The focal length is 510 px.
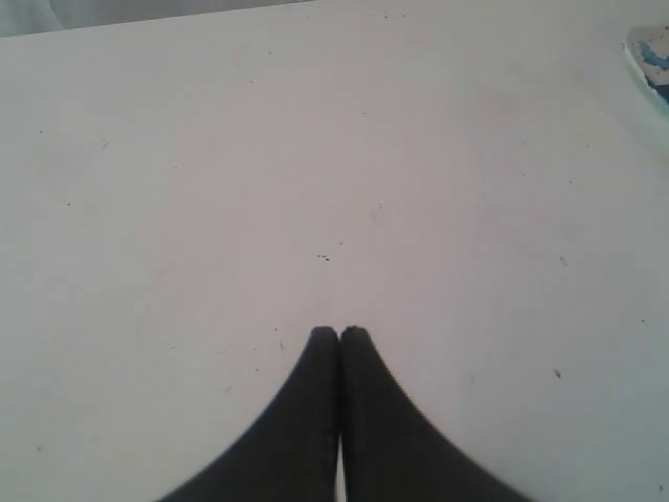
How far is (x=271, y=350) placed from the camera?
0.270 metres

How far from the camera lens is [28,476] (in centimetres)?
23.4

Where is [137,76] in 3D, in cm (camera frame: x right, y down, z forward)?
(-19.9, -15.4, 52.8)

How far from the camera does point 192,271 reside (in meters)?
0.319

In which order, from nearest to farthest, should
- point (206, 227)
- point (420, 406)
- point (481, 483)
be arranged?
point (481, 483)
point (420, 406)
point (206, 227)

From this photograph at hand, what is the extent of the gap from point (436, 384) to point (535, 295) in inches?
3.09

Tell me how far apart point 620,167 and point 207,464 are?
1.032ft

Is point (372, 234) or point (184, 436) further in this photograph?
point (372, 234)

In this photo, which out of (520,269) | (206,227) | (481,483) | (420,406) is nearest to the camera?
(481,483)

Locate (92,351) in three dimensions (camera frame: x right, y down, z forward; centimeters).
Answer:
(-13.0, 6.7, 28.1)

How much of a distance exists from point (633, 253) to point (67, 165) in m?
0.410

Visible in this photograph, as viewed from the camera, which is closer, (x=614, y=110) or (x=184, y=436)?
(x=184, y=436)

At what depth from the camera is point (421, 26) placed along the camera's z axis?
554 mm

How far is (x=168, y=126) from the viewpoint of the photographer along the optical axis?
0.453 meters

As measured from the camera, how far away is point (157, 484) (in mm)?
227

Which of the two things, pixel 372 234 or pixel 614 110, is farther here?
pixel 614 110

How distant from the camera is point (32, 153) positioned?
439 millimetres

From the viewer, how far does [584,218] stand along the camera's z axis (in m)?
0.320

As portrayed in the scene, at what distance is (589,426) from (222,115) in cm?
36.4

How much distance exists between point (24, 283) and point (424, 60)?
384 mm

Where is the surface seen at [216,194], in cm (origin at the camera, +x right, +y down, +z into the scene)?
(-8.4, -2.5, 37.5)

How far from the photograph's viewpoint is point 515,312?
27.4 centimetres

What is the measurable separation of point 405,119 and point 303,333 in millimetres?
221
